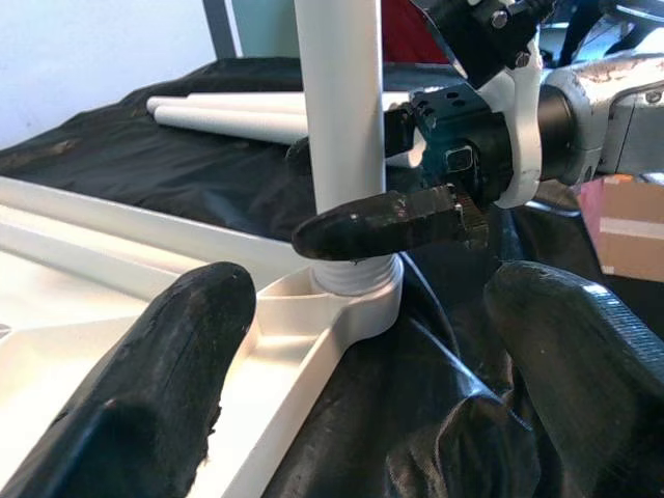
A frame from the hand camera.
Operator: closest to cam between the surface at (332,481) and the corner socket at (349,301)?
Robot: The surface at (332,481)
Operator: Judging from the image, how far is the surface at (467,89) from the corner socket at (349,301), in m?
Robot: 0.126 metres
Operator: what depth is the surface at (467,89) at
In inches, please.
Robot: 8.5 inches
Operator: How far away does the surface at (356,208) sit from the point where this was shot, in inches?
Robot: 7.1 inches
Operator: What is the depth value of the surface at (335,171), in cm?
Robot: 19.4 centimetres
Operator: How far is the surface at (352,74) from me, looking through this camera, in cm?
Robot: 17.3 centimetres
